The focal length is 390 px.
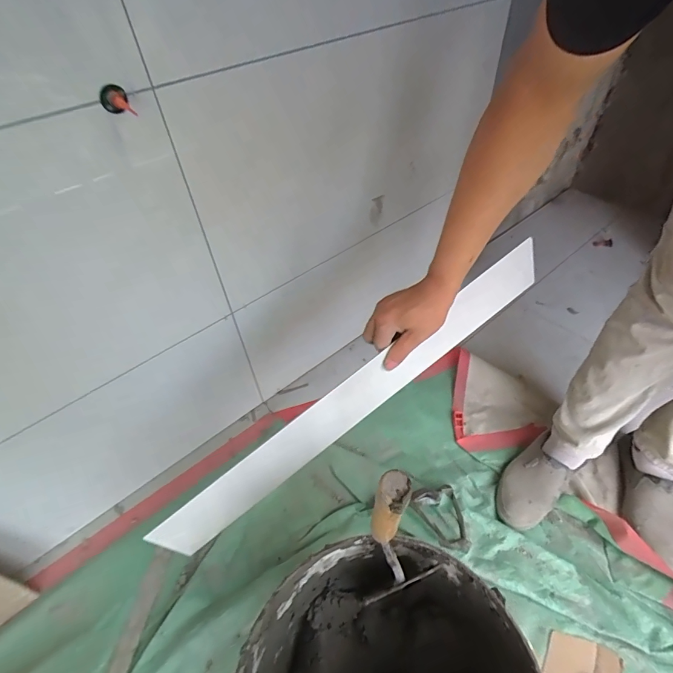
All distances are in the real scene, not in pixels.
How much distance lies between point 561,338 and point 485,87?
729 millimetres

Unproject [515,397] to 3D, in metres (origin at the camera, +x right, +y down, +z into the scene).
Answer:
(0.460, 0.158, 1.005)

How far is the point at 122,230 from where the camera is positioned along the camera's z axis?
623 mm

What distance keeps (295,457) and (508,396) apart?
0.648 metres

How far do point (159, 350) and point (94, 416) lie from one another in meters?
0.239

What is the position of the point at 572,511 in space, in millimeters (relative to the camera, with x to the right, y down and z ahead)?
(486, 360, 805)

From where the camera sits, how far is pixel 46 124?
0.442 meters

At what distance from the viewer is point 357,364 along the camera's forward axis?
3.657 feet

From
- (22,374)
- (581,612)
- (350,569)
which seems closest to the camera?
(350,569)

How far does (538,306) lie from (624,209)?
2.138 ft

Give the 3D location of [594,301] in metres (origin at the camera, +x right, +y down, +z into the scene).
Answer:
(0.830, -0.114, 1.260)

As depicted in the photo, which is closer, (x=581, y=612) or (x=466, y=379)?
(x=581, y=612)

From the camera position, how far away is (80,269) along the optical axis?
0.621m

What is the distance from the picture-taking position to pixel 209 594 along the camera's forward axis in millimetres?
744

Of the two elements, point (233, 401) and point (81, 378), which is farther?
point (233, 401)

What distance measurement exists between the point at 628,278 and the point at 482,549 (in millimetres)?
1081

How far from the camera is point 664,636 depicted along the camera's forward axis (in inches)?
25.84

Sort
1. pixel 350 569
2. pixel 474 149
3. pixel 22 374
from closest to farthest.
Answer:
1. pixel 474 149
2. pixel 350 569
3. pixel 22 374

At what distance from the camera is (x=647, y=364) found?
648 mm

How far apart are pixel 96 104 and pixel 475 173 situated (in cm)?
46.4

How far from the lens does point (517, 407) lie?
3.251 feet

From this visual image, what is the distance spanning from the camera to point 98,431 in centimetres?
85.7
